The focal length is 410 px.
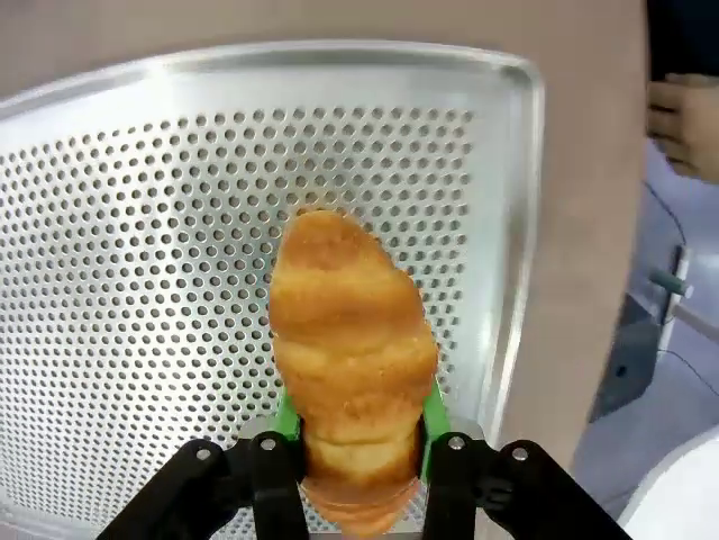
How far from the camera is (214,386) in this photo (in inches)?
7.65

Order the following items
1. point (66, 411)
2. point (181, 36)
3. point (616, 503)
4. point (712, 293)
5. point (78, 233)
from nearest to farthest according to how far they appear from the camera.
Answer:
point (181, 36) → point (78, 233) → point (66, 411) → point (712, 293) → point (616, 503)

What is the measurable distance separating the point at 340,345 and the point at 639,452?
91.60 inches

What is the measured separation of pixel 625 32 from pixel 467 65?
4.19 inches

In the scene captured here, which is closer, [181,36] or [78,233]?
[181,36]

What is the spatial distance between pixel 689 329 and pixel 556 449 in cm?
178.1

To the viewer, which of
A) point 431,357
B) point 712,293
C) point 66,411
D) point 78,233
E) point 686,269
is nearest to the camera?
point 431,357

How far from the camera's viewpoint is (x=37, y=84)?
0.428ft

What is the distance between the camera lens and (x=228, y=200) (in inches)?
6.47

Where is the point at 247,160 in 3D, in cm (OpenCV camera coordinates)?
(-4.7, -4.9, 15.9)

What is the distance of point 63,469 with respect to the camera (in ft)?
0.661

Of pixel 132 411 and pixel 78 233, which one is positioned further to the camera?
pixel 132 411

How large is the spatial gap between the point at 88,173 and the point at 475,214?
17.9 cm

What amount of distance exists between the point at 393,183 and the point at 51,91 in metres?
0.161

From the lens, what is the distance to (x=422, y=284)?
0.189m

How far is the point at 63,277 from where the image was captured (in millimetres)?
163

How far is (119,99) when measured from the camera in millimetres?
141

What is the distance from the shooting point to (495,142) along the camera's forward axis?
6.71 inches

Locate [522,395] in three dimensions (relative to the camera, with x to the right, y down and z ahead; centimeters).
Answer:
(9.7, 7.0, 22.5)

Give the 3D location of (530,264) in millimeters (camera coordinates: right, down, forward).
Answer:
(86, -7, 194)

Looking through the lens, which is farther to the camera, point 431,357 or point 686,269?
point 686,269

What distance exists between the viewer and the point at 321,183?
0.169 metres

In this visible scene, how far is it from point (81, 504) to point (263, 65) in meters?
0.307
